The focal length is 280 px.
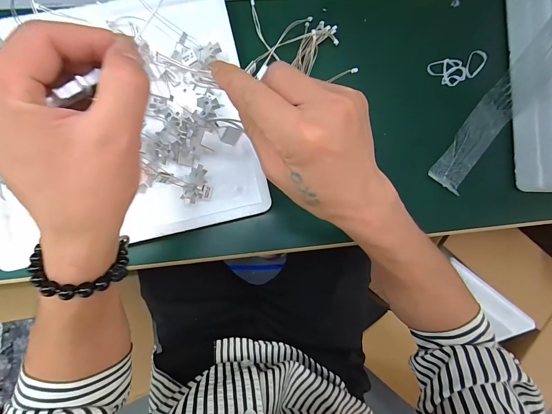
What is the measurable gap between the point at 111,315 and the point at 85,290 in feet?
0.215

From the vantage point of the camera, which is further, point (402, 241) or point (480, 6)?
point (480, 6)

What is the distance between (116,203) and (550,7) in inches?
17.92

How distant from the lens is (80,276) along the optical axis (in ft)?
0.580

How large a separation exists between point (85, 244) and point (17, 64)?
0.308 ft

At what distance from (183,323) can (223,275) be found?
10.4 centimetres

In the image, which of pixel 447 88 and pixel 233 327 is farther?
pixel 233 327

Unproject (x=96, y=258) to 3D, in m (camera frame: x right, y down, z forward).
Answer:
(-0.111, 0.032, 0.175)

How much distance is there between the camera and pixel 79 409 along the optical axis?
24.0 centimetres

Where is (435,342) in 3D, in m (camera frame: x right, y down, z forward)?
(0.168, 0.143, 0.298)

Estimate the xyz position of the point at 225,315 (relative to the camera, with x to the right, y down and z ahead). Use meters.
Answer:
(-0.086, 0.187, 0.485)

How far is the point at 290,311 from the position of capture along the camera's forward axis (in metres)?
0.482

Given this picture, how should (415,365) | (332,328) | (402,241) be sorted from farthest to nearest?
(332,328)
(415,365)
(402,241)

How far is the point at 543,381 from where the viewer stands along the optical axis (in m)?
0.890

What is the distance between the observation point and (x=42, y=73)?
136mm

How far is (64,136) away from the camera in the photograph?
0.448ft

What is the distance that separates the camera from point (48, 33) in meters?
0.134

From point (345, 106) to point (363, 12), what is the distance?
259 millimetres

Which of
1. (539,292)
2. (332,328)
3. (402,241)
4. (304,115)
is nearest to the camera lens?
(304,115)

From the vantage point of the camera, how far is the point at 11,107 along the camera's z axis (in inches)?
4.99

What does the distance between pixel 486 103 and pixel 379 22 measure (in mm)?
161

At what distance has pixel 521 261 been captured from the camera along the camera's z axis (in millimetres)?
918

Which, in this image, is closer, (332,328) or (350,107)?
(350,107)
